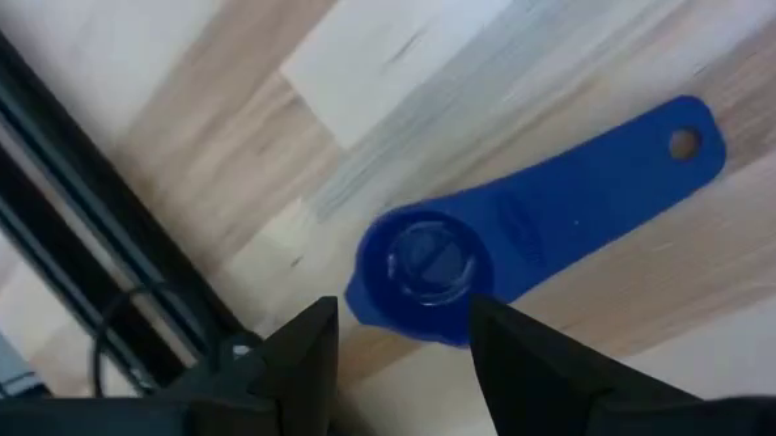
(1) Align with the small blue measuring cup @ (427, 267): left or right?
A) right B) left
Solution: A
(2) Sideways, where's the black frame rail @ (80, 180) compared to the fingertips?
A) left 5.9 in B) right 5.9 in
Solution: A
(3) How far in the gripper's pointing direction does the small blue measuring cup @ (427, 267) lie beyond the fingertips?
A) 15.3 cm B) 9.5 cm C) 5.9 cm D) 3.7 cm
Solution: C
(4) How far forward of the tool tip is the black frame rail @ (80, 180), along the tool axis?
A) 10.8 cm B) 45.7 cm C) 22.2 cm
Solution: A
